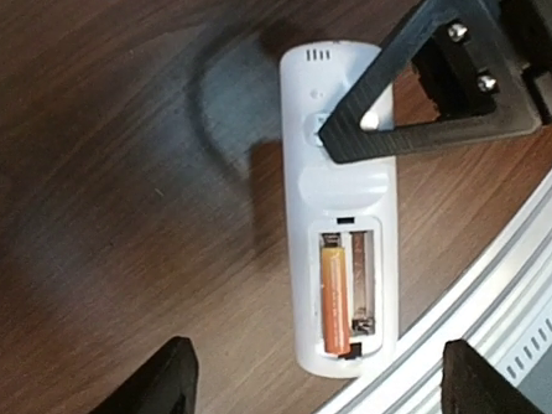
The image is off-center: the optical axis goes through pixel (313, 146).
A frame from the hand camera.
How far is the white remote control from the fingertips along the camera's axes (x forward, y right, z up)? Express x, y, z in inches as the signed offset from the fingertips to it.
(2.5, 0.4, 1.2)
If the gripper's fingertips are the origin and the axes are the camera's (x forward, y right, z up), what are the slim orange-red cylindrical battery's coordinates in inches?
(2.5, 0.3, 0.4)
